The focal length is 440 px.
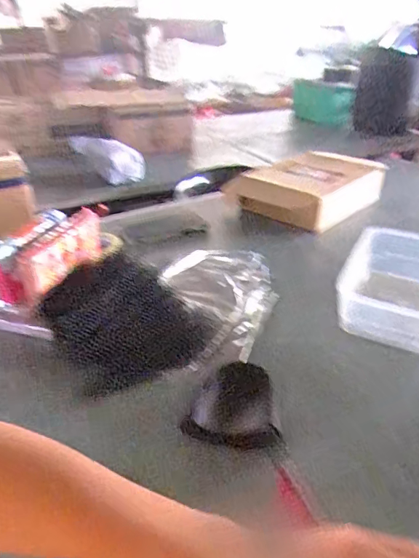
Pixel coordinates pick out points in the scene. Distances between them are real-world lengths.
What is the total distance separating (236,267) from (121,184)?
0.978 m

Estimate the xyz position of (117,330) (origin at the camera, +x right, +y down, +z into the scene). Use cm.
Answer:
(-12.2, 6.9, 58.1)

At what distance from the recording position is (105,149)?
5.082 ft

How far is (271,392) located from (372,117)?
8.456 ft

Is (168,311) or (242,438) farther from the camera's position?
(168,311)

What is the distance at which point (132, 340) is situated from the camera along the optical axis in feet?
1.880

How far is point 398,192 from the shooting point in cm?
105.7

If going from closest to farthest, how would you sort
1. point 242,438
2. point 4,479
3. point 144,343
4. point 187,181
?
point 4,479 → point 242,438 → point 144,343 → point 187,181

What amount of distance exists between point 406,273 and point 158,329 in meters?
0.456

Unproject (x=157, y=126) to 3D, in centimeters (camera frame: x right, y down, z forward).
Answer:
(-25.6, -75.1, 215.5)

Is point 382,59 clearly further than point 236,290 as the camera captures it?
Yes

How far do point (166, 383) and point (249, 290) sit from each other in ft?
0.746

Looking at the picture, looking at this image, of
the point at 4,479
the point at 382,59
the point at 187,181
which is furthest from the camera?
the point at 382,59

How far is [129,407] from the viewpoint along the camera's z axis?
1.606 ft

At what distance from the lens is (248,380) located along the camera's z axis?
493mm

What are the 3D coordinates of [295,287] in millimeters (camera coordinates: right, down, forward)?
(135, 13, 687)

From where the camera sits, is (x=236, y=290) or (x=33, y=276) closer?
(x=33, y=276)

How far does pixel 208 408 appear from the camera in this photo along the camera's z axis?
18.50 inches

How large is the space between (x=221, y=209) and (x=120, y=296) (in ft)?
1.705

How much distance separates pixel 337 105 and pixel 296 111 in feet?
0.795

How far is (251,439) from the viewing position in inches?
17.26

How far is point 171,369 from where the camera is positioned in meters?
0.536

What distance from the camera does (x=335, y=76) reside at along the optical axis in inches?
96.08
